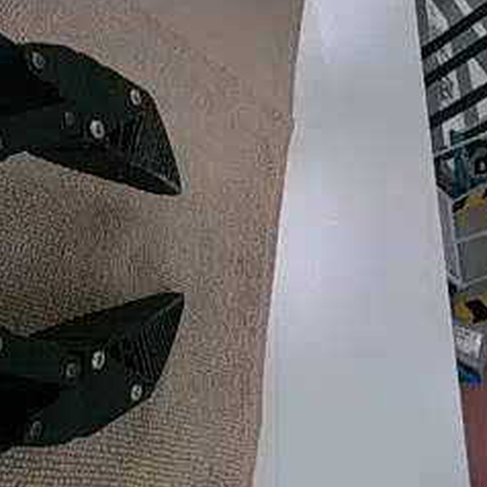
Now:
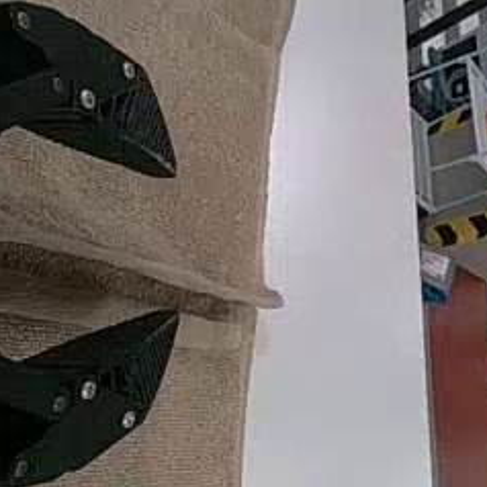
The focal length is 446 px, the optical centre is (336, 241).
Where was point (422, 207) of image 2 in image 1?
[451, 281]
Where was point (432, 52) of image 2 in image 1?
[453, 133]
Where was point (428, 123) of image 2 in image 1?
[453, 200]
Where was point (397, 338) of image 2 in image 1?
[424, 361]
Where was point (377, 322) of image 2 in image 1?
[399, 338]
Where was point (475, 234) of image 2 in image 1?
out of view
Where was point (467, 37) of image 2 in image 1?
[486, 120]
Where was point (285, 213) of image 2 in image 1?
[293, 204]
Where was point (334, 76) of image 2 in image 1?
[349, 92]
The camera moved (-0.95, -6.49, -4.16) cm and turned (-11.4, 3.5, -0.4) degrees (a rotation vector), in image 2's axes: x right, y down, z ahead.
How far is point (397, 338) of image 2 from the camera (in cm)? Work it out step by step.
In image 1: (424, 361)
Lens distortion: small
Corrected for the turn = (424, 361) rotated by (11.4, -3.5, 0.4) degrees = (393, 269)
Parallax in y = 269 - 338 = -69 px
Pixels from centre = 269 - 241 = 28 px
Depth = (focal length × move down - pixels from centre × move ahead) / parallax = (446 × (-6.49) - 28 × (-4.16)) / (-69) = (-2894.54 - (-116.48)) / (-69) = -2778.06 / (-69) = 40.3 cm
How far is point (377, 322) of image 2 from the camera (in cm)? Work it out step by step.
In image 1: (399, 338)
Lens distortion: small
Corrected for the turn = (399, 338) rotated by (11.4, -3.5, 0.4) degrees = (370, 248)
Parallax in y = 248 - 322 = -74 px
Pixels from centre = 248 - 241 = 7 px
Depth = (focal length × move down - pixels from centre × move ahead) / parallax = (446 × (-6.49) - 7 × (-4.16)) / (-74) = (-2894.54 - (-29.12)) / (-74) = -2865.42 / (-74) = 38.7 cm
